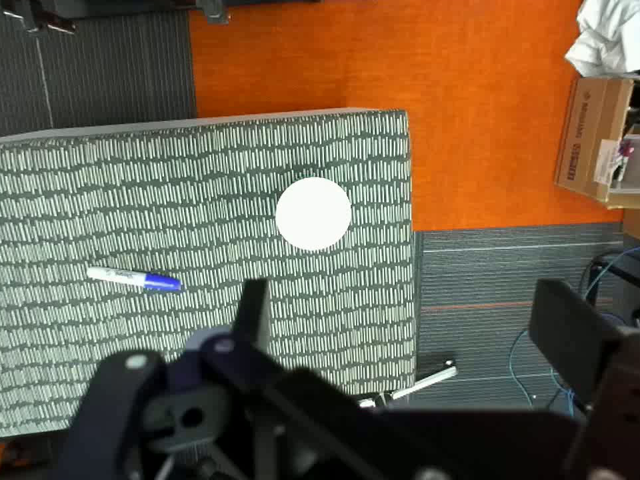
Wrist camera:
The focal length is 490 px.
Which sits closer to the camera, the cup seen at (313,213) or the spot at (91,437), in this frame?
The spot at (91,437)
Estimate depth: the spot at (529,41). [centimeters]
~134.9 cm
The spot at (449,379) is how far from the camera? [centimeters]
~166.2 cm
Tell me the distance from the viewpoint to the spot at (220,27). [centimeters]
~124.3 cm
The spot at (125,451) is how far from the camera? [centimeters]
~8.2 cm
Please determine whether the spot at (87,144) is closer to the camera than the spot at (277,326). (Y/N)
Y
Compute the norm of the vector from the cup seen at (313,213) to the spot at (91,437). [centimeters]
~57.2 cm
